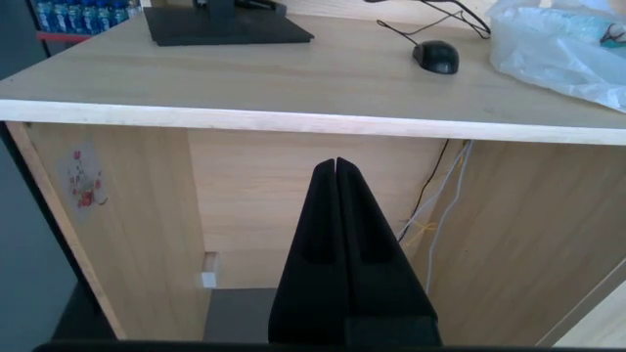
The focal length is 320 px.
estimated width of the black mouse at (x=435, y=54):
0.057m.
